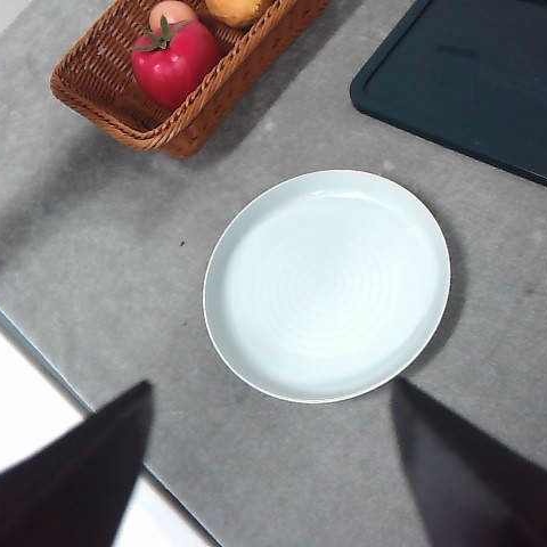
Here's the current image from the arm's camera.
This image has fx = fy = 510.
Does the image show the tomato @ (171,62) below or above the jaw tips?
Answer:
above
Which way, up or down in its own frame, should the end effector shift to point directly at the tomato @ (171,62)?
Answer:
up
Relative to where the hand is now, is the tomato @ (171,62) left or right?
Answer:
left
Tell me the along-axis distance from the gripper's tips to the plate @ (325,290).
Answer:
approx. 25 cm
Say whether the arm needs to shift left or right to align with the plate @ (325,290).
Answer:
right
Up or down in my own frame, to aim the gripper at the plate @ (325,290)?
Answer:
down
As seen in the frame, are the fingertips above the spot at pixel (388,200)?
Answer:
no
